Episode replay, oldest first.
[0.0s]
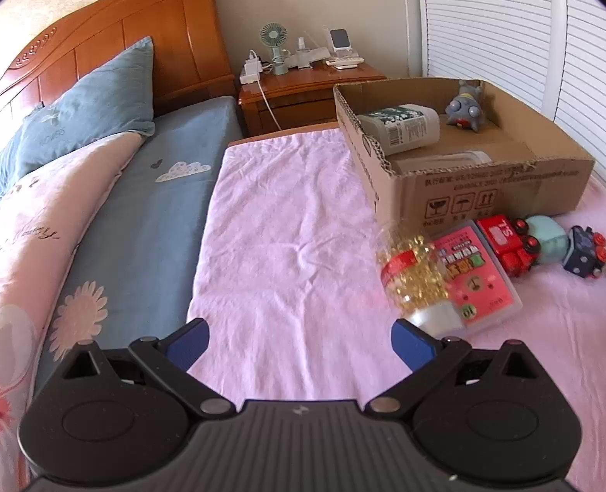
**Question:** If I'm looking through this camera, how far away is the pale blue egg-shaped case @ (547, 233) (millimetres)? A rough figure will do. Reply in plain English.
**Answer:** The pale blue egg-shaped case @ (547, 233) appears at a camera distance of 191 mm.

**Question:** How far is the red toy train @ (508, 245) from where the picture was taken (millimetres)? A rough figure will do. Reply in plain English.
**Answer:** From where the picture was taken, the red toy train @ (508, 245) is about 187 mm away.

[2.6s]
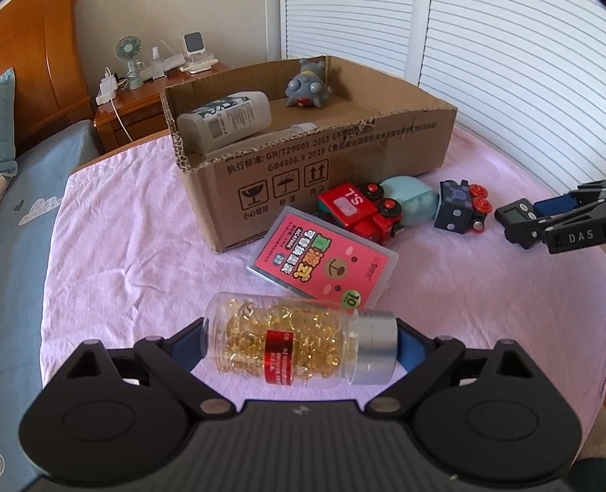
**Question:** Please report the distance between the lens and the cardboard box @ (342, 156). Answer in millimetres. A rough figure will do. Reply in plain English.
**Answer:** The camera is separated from the cardboard box @ (342, 156) by 203 mm.

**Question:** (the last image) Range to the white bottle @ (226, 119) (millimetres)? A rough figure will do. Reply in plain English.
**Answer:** The white bottle @ (226, 119) lies at roughly 253 mm from the camera.

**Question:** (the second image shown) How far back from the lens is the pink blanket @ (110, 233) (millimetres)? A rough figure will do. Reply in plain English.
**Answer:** The picture puts the pink blanket @ (110, 233) at a depth of 228 mm.

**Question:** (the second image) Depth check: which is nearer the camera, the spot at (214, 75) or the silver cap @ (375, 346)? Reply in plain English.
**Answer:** Of the two, the spot at (214, 75) and the silver cap @ (375, 346), the one nearest the camera is the silver cap @ (375, 346).

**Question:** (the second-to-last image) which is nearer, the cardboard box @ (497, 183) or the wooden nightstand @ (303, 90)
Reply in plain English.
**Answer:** Weighing the cardboard box @ (497, 183) against the wooden nightstand @ (303, 90) for camera distance, the nearer is the cardboard box.

